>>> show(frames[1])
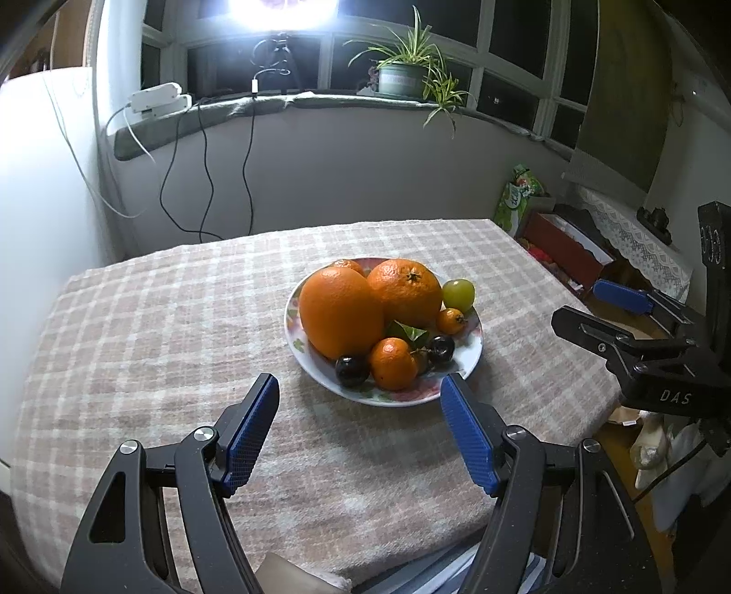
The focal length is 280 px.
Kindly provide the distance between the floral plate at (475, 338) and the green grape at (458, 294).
44 millimeters
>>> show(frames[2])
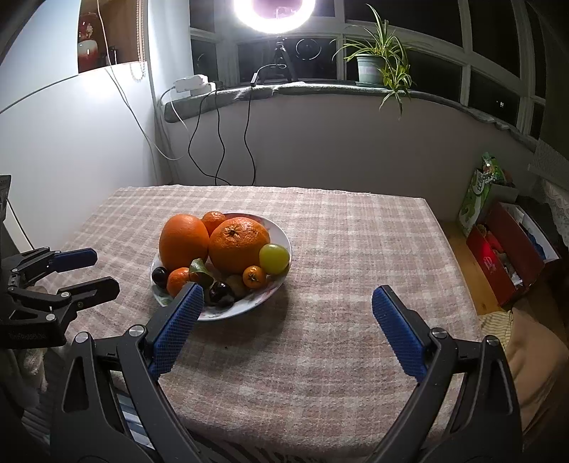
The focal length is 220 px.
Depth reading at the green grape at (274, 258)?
221 millimeters
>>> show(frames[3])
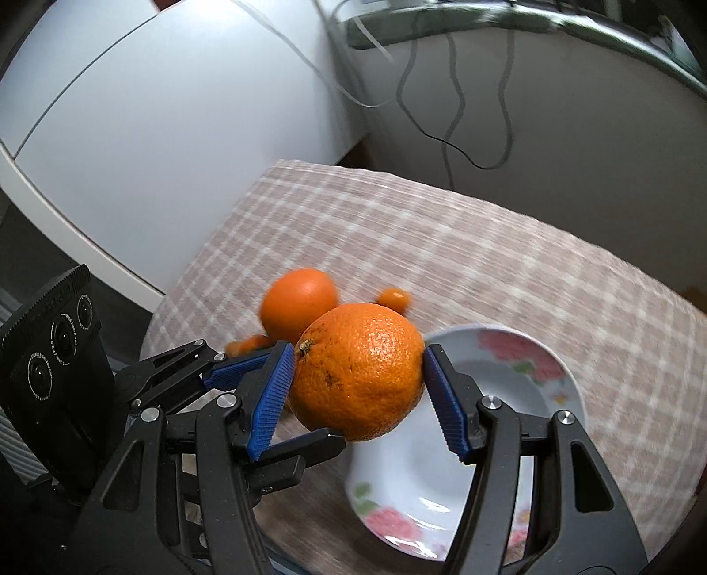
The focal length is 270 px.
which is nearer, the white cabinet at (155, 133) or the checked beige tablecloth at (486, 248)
the checked beige tablecloth
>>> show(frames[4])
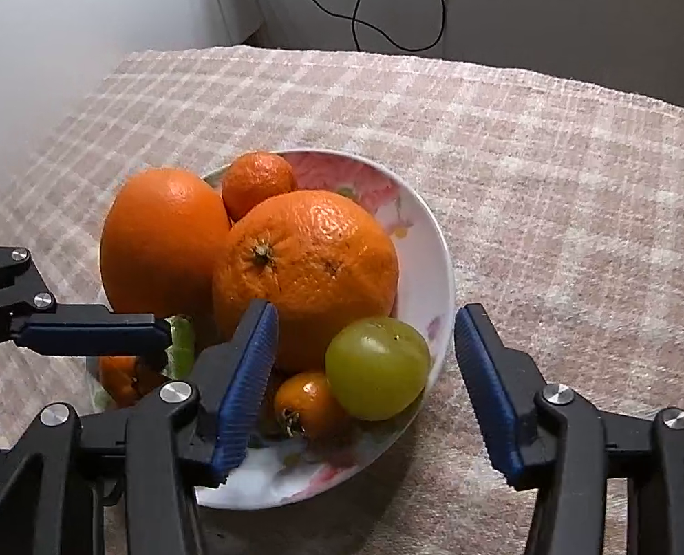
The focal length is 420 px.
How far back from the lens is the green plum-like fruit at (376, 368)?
124 millimeters
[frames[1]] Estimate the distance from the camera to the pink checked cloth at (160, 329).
248 millimeters
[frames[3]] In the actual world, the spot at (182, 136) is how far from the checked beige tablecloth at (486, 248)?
472 millimeters
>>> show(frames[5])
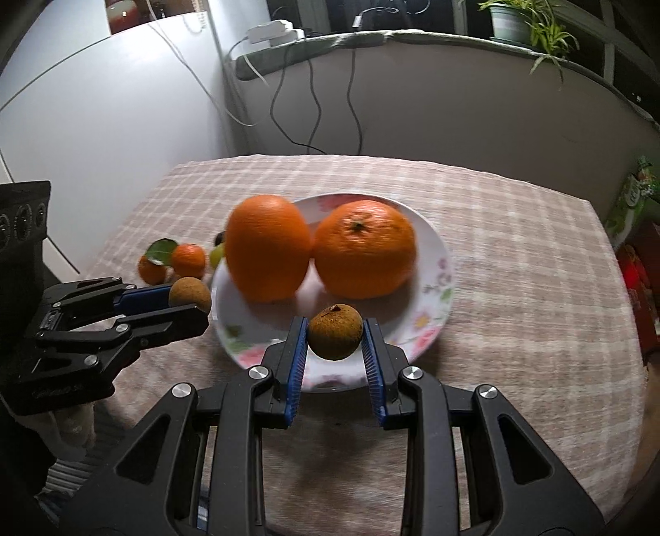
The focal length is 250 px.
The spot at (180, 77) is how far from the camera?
429 millimeters
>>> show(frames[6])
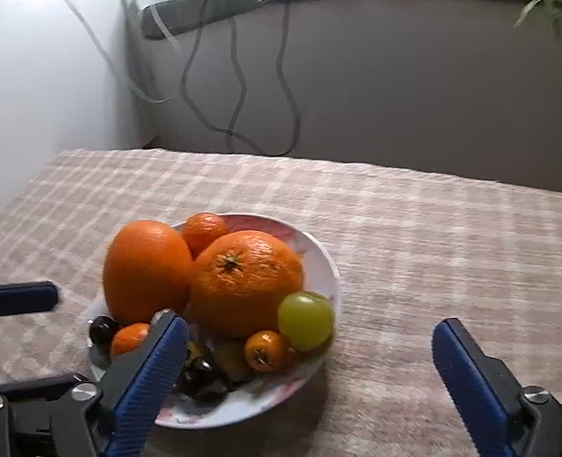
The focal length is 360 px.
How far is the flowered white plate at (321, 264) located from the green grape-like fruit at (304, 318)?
65 millimeters
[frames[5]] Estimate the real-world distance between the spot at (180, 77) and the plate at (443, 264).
701 millimeters
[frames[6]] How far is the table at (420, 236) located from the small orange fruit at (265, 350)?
178 millimeters
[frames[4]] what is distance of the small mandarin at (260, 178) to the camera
188 millimeters
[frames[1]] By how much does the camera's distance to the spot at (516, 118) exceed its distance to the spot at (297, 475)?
1250 millimeters
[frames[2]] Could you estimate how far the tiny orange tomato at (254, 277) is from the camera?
214 millimeters
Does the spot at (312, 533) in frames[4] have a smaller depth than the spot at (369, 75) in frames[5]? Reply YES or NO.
YES
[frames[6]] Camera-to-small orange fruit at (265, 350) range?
183 millimeters
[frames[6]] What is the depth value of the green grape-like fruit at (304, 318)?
183 millimeters
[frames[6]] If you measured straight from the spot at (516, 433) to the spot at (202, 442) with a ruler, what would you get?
181 millimeters
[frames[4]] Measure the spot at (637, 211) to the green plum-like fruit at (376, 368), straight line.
161 millimeters
